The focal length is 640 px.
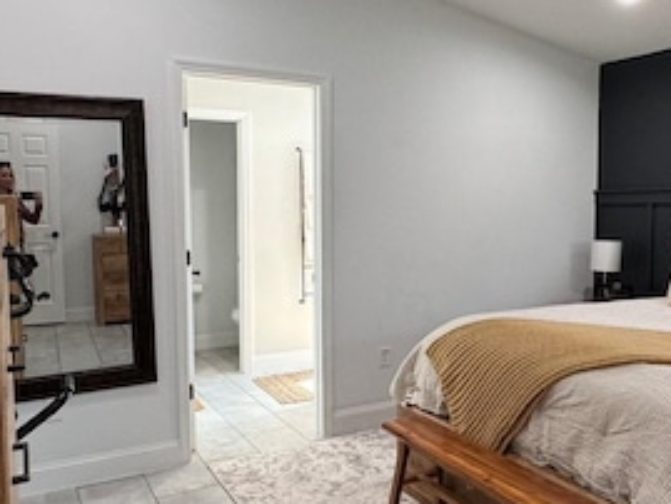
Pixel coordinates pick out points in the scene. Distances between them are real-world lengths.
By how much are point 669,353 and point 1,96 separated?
3.00 metres

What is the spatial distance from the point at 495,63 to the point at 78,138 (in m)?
2.62

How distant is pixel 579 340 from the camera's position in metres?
2.38

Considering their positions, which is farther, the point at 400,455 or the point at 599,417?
the point at 400,455

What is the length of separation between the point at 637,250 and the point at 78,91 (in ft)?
12.2

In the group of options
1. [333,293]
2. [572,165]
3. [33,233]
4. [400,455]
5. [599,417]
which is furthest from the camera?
[572,165]

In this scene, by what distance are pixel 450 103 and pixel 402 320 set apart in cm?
142

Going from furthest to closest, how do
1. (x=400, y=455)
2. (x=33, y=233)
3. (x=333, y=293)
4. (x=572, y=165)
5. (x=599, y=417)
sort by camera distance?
(x=572, y=165), (x=333, y=293), (x=33, y=233), (x=400, y=455), (x=599, y=417)

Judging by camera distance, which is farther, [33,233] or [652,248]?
[652,248]

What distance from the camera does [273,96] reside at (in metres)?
5.10

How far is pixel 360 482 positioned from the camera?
3172mm

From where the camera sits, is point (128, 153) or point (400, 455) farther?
point (128, 153)

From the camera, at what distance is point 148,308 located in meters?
3.34

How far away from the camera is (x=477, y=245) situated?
4.21m

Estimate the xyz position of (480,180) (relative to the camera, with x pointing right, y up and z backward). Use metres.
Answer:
(0.99, 0.48, -4.19)

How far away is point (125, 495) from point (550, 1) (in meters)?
3.56

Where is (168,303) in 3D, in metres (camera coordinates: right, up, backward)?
(-0.85, -0.27, -3.40)

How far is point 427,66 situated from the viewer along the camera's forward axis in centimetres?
395

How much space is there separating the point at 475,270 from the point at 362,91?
55.6 inches

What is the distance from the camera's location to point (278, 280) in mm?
5333

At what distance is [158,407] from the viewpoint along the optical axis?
3.40 metres

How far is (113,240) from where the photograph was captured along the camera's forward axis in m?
3.26

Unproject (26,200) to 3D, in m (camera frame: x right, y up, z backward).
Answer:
(-1.42, 0.24, -3.08)
